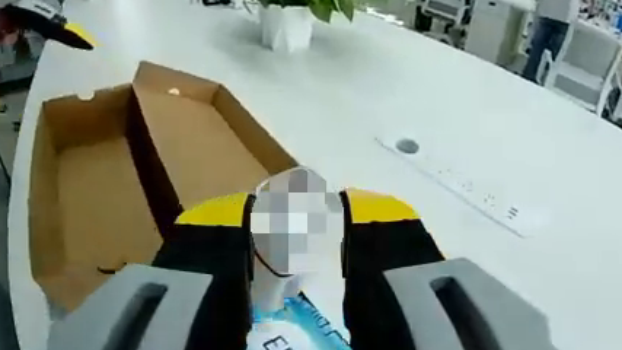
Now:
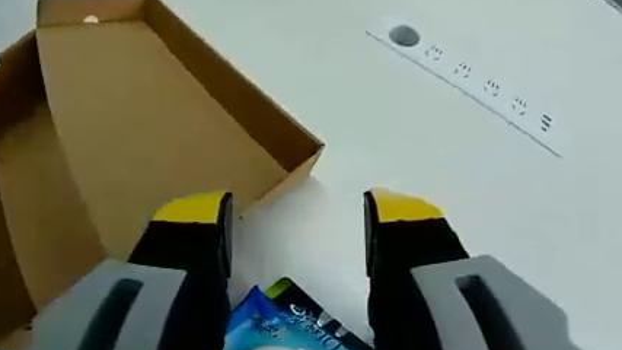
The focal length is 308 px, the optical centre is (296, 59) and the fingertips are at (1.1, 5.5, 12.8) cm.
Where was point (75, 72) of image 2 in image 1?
[165, 123]
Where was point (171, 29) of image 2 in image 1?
[234, 114]
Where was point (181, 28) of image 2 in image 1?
[244, 114]
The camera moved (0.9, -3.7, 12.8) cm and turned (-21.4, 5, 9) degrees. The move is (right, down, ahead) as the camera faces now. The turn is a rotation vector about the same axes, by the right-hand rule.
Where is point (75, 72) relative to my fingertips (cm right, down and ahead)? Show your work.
Match in image 1: (165, 123)
Lens distortion: too large to triangulate
Depth ≈ 22.9 cm
Right of the camera ≈ -20.4 cm
Down from the camera ≈ 1.2 cm
From the fingertips = (right, down, depth) - fingertips = (-20.4, 1.2, 22.9) - (1.1, 5.5, 12.8) = (-21.5, -4.3, 10.1) cm
If I closed now, would that point be between the fingertips? no
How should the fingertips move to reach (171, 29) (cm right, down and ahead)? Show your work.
Match in image 1: (234, 114)
Lens distortion: too large to triangulate
Depth ≈ 32.6 cm
Right of the camera ≈ -14.2 cm
Down from the camera ≈ -3.3 cm
From the fingertips = (right, down, depth) - fingertips = (-14.2, -3.3, 32.6) - (1.1, 5.5, 12.8) = (-15.3, -8.8, 19.8) cm
If I closed now, would that point be between the fingertips? no
